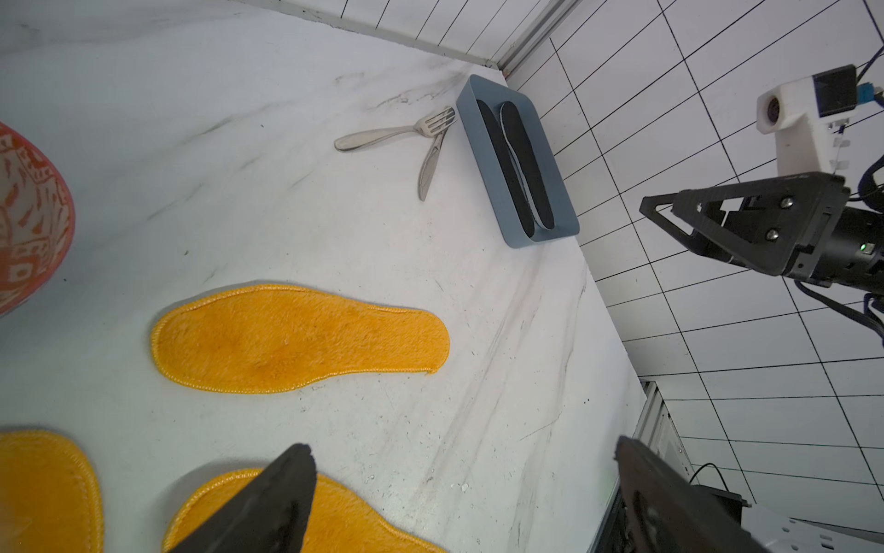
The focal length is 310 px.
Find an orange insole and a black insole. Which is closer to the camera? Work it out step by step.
Orange insole: pixel (265, 338), depth ≈ 24.0 cm
Black insole: pixel (511, 120), depth ≈ 55.5 cm
Depths: 24.0 < 55.5
Closer: orange insole
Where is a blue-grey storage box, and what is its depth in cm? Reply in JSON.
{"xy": [563, 210], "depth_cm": 57.2}
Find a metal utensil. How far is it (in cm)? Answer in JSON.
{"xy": [434, 123], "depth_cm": 44.6}
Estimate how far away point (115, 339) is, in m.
0.190
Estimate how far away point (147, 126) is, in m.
0.231
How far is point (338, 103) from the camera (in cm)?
34.9
